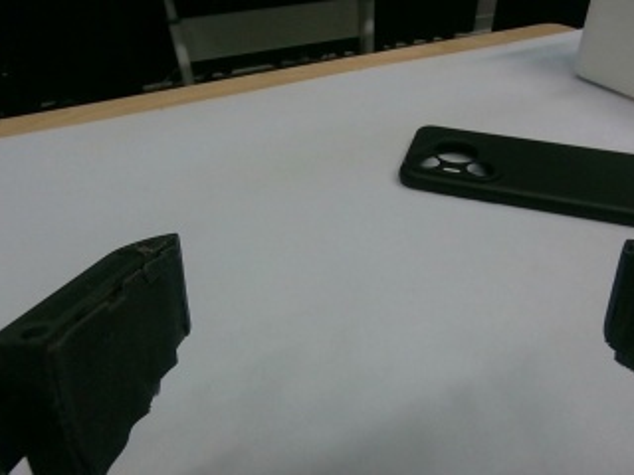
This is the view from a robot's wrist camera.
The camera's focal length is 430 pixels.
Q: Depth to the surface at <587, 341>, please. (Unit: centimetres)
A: 17.9
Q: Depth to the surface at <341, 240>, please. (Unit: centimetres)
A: 24.1
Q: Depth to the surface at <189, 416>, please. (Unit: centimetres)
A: 16.8
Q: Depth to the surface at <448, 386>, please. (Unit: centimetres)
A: 16.8
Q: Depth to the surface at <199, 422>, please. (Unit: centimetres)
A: 16.6
